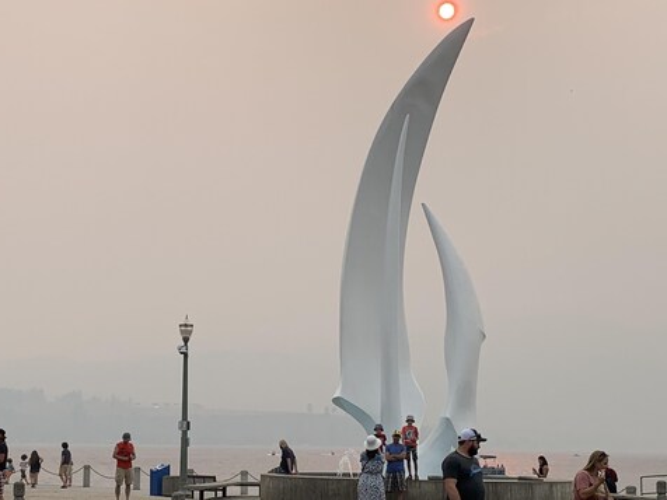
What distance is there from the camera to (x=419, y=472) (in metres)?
21.8

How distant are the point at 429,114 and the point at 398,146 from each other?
0.98 meters

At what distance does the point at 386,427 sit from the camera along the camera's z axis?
21625 millimetres

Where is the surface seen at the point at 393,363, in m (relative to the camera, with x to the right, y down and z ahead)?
(1.11, 2.11, 21.57)

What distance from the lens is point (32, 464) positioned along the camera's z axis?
28.6 m

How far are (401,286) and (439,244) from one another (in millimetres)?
1145

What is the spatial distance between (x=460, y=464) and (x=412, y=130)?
49.7 feet

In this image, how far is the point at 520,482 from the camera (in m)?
16.9

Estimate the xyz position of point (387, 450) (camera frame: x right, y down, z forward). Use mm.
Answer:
(723, 2687, 15550)

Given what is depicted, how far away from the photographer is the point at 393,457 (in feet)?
50.5

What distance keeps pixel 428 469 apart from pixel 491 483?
16.7 ft

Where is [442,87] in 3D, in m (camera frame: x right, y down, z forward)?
(2.16, -3.23, 23.07)

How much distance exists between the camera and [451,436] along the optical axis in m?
21.5

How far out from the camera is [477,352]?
73.1 ft

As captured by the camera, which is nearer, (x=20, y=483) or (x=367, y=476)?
(x=367, y=476)

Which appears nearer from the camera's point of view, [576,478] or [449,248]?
[576,478]

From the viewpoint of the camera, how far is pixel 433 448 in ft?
71.5

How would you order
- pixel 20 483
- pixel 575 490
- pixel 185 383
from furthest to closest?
pixel 185 383 → pixel 20 483 → pixel 575 490

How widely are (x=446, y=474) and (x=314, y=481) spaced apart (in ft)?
27.7

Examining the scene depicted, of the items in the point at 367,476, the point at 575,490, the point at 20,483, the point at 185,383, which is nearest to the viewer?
the point at 575,490

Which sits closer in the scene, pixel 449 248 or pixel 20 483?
pixel 20 483

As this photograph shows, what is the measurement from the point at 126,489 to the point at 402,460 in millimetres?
7106

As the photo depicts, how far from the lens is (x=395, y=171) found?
2227 centimetres
